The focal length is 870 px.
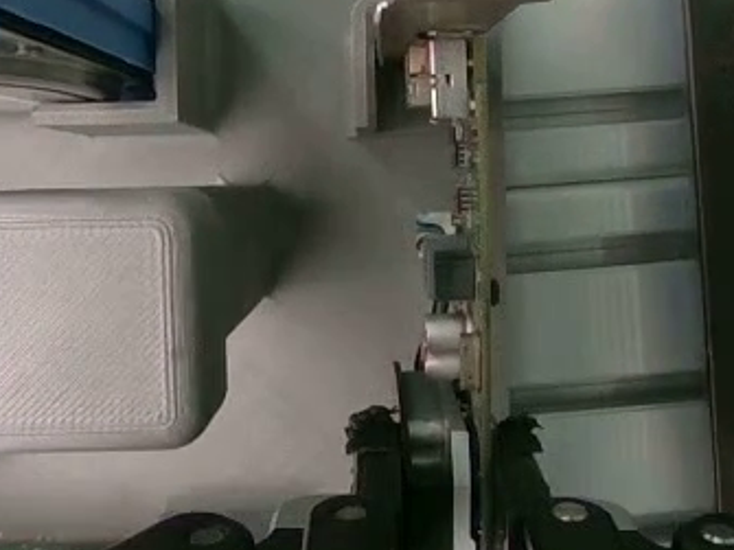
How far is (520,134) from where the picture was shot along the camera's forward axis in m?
0.237

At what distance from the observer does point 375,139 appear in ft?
0.758

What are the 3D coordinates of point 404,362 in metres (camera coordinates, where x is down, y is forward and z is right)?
(0.023, 0.239, 0.010)

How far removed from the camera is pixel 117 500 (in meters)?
0.245

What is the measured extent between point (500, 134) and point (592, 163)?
2.7 cm

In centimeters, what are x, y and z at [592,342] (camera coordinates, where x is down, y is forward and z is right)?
(1.9, 24.3, 6.3)

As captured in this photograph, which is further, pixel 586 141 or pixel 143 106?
pixel 586 141

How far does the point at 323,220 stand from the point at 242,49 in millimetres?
51

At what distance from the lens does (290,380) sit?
0.241 metres

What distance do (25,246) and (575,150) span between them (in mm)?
174

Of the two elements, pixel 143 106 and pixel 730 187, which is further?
pixel 730 187

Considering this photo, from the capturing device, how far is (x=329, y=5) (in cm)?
22.8

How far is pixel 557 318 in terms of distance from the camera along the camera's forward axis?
242mm

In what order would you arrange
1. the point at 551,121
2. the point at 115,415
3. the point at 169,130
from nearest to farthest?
the point at 115,415 < the point at 169,130 < the point at 551,121

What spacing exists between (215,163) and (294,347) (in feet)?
0.179

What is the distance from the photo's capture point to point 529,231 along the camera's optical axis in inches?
9.45

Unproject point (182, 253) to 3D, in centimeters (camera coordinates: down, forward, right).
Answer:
(-0.3, 9.5, -2.0)

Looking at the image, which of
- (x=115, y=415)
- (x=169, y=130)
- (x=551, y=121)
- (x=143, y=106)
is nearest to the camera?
(x=115, y=415)

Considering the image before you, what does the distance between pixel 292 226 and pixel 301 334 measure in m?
0.029

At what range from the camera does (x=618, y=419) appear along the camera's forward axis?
24.5 centimetres

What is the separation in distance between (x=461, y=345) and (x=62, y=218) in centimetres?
8.8

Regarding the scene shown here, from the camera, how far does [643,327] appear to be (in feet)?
0.793
